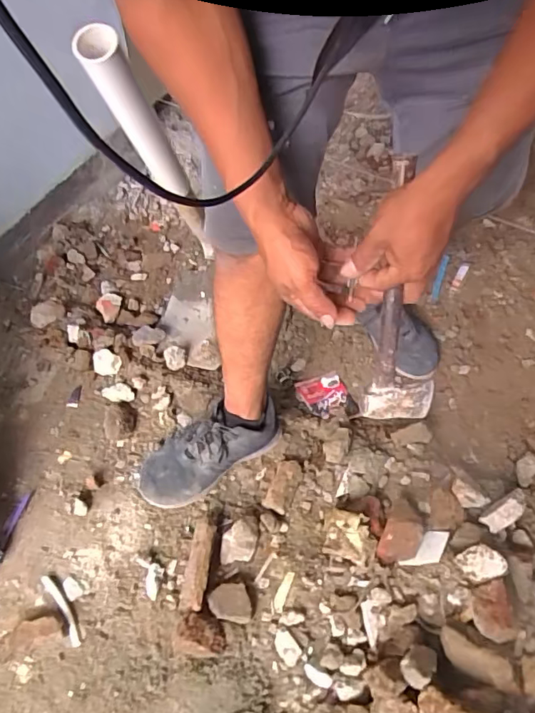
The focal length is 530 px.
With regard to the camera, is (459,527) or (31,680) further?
(459,527)

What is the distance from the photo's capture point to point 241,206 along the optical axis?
496mm

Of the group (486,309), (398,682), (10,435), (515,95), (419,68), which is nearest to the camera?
(515,95)

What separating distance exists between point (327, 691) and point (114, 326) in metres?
0.725

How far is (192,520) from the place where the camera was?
32.77 inches

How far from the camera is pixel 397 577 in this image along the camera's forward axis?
771 mm

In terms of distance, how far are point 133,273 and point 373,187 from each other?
62.9 cm

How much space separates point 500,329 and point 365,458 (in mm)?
435

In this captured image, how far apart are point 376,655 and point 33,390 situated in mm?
719

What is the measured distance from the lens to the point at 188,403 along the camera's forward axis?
956 mm

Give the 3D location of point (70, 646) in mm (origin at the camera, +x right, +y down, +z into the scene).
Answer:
(-268, 396, 719)

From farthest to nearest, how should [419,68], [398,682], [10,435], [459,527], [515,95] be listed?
1. [10,435]
2. [459,527]
3. [398,682]
4. [419,68]
5. [515,95]

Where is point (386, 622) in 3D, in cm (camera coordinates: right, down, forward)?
(16.7, 37.6, 74.3)

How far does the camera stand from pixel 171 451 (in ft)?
2.739

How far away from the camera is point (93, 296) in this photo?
108.7 centimetres

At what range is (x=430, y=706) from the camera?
0.646 m

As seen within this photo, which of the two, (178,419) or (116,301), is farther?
(116,301)

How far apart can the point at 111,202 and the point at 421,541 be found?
99.8cm

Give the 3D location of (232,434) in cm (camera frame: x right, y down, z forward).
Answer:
(-5.5, 12.2, 82.5)

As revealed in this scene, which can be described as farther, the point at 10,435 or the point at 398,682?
the point at 10,435

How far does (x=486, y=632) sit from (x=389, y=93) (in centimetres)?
68.7

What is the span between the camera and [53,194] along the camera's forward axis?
3.802 ft

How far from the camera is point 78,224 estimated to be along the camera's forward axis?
1.195m
